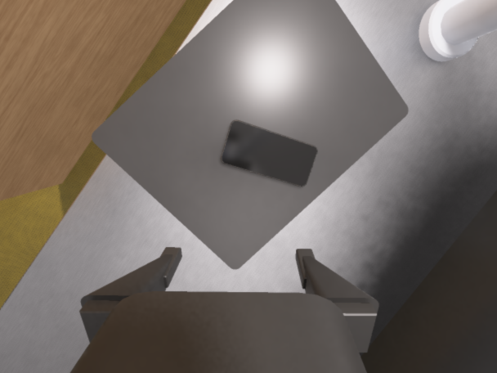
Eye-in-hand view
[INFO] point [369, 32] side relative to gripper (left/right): right
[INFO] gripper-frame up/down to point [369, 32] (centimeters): up by 18
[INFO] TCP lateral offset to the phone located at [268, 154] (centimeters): right by 3
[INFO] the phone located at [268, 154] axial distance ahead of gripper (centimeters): 23
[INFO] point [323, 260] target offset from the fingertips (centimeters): right by 13, down by 19 and forward by 22
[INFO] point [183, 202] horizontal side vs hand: left
